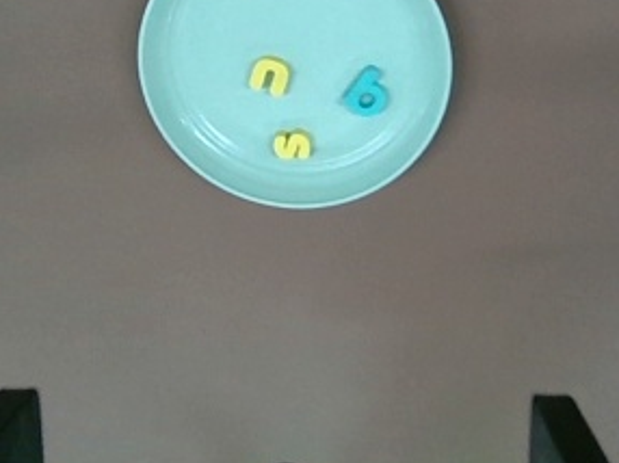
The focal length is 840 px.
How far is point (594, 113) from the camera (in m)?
0.557
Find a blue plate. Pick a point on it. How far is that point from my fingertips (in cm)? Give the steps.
Where the fingertips would meet: at (294, 414), depth ≈ 16.4 cm
Blue plate: at (293, 46), depth ≈ 54.7 cm
Forward = object depth - fingertip depth = 54.7 - 16.4 = 38.3 cm
Right of the fingertips ≈ -2.6 cm
Down from the fingertips ≈ -10.1 cm
Straight-line distance = sqrt(forward^2 + right^2 + down^2) = sqrt(38.3^2 + (-2.6)^2 + (-10.1)^2) = 39.7 cm
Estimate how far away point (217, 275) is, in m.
0.627
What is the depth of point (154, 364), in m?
0.664
